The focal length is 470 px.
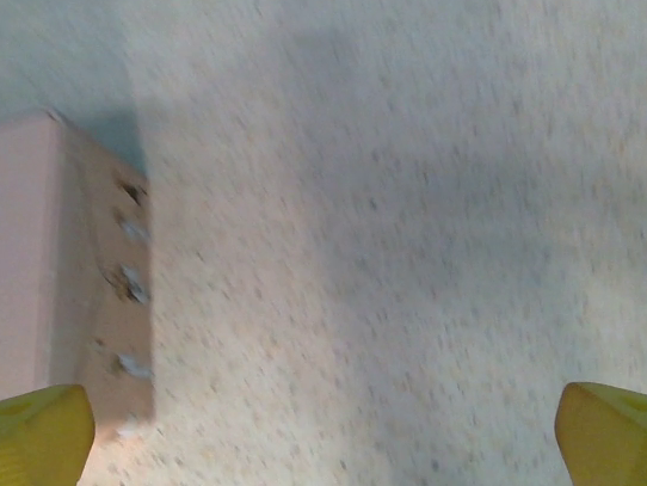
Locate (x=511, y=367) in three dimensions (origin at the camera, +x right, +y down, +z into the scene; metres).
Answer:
(0.095, 0.063, 0.239)

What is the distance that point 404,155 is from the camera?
0.28 m

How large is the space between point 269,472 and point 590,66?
29.4cm

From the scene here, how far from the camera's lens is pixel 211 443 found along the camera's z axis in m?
0.26

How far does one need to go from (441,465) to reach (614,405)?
176mm

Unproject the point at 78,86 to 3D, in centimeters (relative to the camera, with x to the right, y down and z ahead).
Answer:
(-19.6, -12.5, 36.5)

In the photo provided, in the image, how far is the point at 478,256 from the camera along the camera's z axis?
25.8cm

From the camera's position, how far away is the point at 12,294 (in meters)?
0.22

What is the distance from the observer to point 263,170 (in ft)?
1.00

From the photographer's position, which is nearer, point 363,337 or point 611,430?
point 611,430

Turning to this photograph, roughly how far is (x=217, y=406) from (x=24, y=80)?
31.9 centimetres

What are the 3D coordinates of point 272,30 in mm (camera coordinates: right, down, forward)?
(-37, -154, 335)

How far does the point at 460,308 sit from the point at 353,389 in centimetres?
7.2

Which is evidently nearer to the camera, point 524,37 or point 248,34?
point 524,37

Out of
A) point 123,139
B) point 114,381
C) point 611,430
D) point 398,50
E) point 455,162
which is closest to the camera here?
point 611,430

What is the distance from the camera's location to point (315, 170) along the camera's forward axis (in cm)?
29.5

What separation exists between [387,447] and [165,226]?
0.19 metres

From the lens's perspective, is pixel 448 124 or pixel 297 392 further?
pixel 448 124

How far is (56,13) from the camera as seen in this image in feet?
1.30

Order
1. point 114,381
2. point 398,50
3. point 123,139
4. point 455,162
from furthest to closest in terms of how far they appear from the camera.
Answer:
point 123,139
point 398,50
point 455,162
point 114,381

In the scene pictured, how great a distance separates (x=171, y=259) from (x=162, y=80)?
5.58 inches

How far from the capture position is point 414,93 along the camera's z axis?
0.966 feet

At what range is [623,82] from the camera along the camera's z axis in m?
0.27
